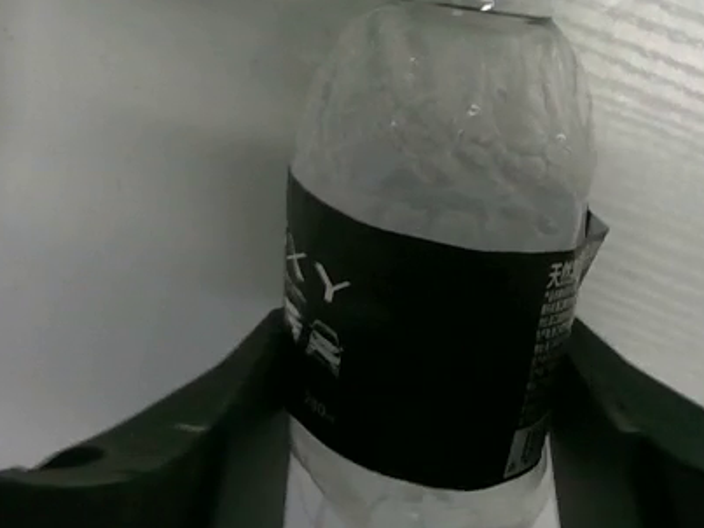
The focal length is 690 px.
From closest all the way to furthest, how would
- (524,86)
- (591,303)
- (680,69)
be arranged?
(524,86) < (680,69) < (591,303)

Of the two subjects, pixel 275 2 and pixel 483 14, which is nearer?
pixel 483 14

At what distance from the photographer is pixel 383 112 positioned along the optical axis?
105 millimetres

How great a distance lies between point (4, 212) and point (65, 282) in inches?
0.92

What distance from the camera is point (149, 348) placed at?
0.190m

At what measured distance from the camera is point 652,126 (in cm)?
14.7

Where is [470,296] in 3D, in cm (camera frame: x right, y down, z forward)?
(1.8, 0.5, 10.5)

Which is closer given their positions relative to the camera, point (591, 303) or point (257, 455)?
point (257, 455)

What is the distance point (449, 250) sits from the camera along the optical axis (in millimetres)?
103

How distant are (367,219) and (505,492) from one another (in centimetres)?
5.5

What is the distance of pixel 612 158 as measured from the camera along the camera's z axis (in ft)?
0.493

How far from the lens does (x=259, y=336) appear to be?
5.11 inches

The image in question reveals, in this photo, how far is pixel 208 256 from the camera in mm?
178

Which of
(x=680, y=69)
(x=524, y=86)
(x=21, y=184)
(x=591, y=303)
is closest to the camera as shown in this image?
(x=524, y=86)

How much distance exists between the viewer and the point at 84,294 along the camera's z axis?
0.189m

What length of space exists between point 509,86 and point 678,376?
3.91 inches

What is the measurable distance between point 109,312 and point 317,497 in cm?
8.6

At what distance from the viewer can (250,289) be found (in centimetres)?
17.9

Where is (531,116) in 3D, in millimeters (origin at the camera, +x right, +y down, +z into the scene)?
(28, -23, 103)

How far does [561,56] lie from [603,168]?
51 millimetres

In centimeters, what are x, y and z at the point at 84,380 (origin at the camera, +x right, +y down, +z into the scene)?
(-7.2, 3.1, 19.7)

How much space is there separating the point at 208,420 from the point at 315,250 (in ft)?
0.111

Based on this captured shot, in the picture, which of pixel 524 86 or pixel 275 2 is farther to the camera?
pixel 275 2
